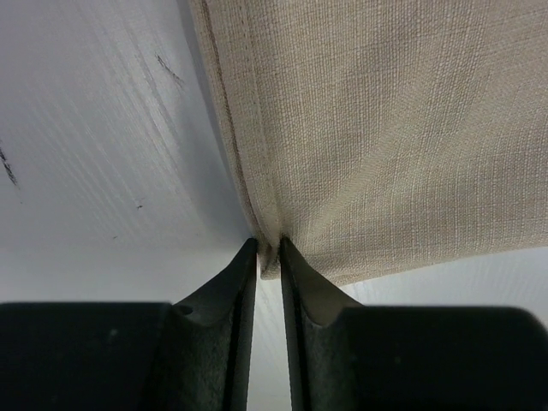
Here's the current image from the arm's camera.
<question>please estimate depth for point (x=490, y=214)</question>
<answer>It's roughly 147 millimeters from the lens.</answer>
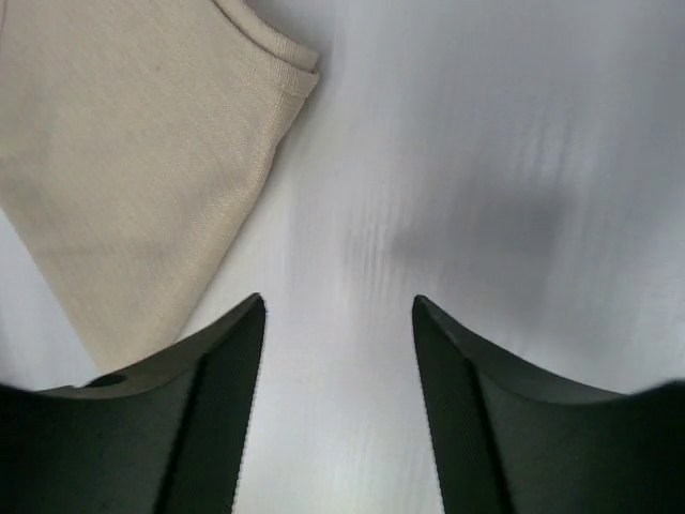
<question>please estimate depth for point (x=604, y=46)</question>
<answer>It's roughly 122 millimeters from the lens.</answer>
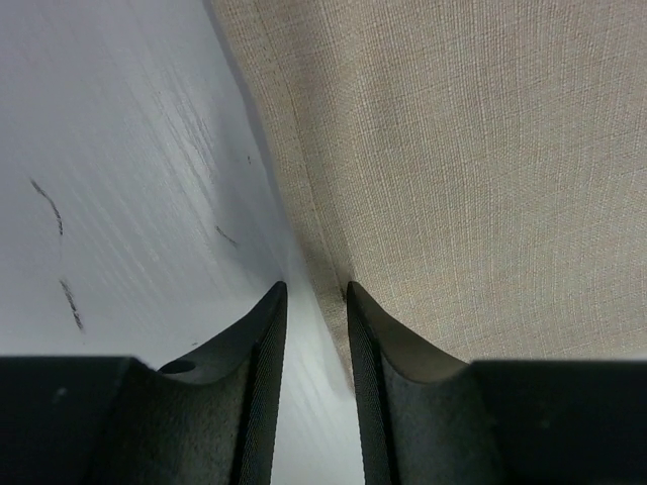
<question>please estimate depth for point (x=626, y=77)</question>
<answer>It's roughly 119 millimeters from the lens.</answer>
